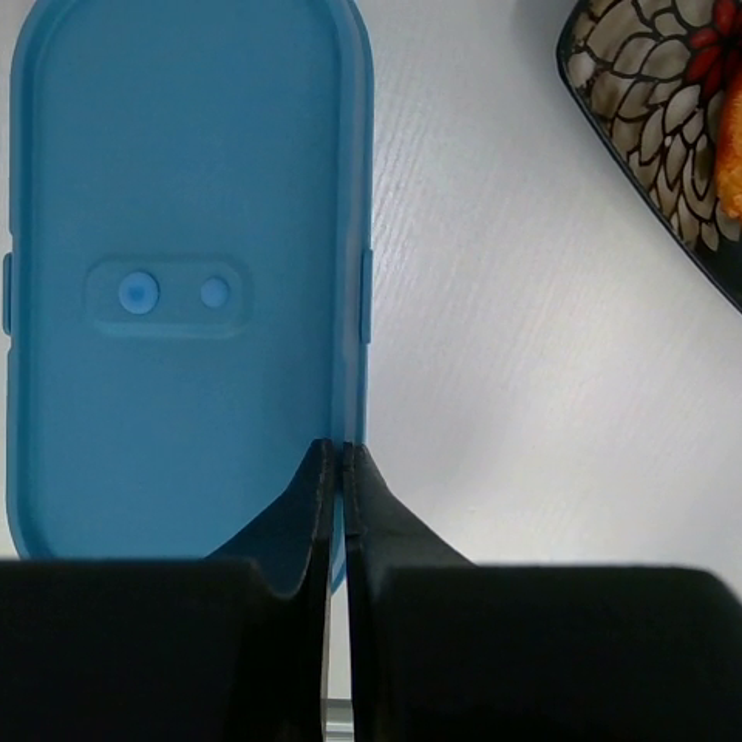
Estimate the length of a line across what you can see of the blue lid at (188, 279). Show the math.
Real size ≈ 9.6 cm
Edges: (6, 279), (370, 279)
Apparent size = 370 - 6 = 364 px
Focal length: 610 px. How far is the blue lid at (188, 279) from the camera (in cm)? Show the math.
Depth = focal length × real size / apparent size = 610 × 9.6 / 364 = 16.1 cm
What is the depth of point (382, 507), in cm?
9.8
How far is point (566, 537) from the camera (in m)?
0.32
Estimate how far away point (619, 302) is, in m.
0.24
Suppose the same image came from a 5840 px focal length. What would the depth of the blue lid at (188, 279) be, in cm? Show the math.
Depth = focal length × real size / apparent size = 5840 × 9.6 / 364 = 154.0 cm
